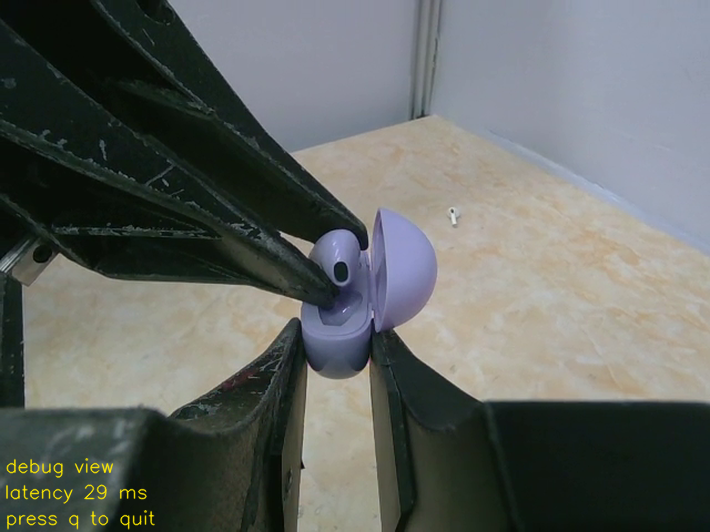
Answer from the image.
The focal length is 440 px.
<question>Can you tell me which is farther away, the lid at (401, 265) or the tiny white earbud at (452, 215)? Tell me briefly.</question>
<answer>I'd go with the tiny white earbud.</answer>
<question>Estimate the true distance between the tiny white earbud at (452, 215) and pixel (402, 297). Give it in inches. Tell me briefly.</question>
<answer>That's roughly 18.5 inches.</answer>
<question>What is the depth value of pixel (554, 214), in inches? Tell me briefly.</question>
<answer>Pixel (554, 214) sits about 22.7 inches away.</answer>
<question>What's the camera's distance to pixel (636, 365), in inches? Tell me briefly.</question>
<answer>The camera is 15.4 inches from pixel (636, 365).</answer>
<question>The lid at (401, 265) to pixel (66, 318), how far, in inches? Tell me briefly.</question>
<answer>It's about 18.0 inches.</answer>
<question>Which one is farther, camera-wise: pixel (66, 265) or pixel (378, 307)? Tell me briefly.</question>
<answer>That would be pixel (66, 265).</answer>
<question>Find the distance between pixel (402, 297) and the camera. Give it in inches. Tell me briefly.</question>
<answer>Its depth is about 4.5 inches.</answer>
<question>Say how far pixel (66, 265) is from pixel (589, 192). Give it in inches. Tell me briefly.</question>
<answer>Best guess: 27.4 inches.</answer>
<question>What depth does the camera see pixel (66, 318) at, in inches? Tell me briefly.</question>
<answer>Its depth is about 17.6 inches.</answer>
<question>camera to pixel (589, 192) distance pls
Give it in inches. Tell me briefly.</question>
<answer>The camera is 24.3 inches from pixel (589, 192).</answer>
